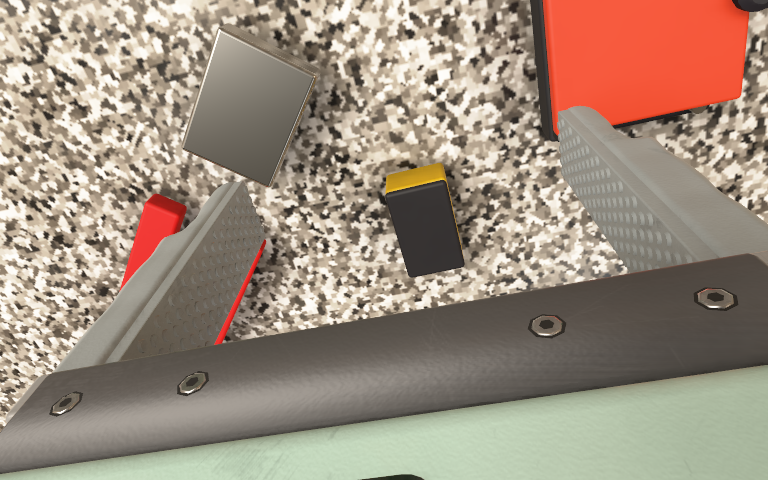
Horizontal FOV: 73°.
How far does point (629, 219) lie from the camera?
0.393 ft

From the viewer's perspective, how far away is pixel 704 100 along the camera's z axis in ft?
0.70

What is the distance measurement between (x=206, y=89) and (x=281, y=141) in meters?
0.04

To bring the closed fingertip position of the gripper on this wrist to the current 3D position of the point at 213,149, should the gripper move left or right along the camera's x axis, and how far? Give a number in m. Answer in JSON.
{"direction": "left", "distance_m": 0.085}

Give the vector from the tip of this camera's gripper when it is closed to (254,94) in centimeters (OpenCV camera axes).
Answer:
(-6.3, -4.1, 4.1)

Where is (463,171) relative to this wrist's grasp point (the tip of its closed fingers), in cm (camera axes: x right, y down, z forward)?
(3.5, -1.3, 8.2)

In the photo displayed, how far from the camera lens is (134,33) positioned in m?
0.24

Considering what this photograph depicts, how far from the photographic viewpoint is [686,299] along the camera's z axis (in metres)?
0.07

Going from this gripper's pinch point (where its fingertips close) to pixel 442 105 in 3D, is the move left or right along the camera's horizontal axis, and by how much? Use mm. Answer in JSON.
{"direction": "right", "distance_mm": 22}

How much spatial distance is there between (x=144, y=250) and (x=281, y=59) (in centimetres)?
12.6

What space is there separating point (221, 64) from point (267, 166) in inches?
1.90

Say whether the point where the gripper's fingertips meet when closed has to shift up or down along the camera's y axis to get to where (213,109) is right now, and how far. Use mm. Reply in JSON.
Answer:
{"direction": "up", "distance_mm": 36}

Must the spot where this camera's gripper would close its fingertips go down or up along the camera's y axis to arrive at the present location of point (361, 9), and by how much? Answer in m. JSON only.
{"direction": "up", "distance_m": 0.080}

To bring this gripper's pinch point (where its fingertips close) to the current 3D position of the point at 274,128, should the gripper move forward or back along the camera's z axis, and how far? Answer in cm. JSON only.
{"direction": "forward", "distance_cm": 4.9}

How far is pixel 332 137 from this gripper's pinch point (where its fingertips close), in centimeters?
8.6

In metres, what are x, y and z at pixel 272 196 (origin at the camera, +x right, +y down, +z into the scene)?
(-0.060, -0.023, 0.276)

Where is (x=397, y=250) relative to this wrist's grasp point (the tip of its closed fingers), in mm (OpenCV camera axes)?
(2, 28, 107)

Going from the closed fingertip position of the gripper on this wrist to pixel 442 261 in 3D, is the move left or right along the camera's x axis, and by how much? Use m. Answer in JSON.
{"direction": "right", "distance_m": 0.024}

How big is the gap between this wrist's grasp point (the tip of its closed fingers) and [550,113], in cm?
9.1

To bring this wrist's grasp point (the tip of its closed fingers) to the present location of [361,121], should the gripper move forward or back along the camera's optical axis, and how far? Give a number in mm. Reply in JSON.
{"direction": "forward", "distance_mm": 70}
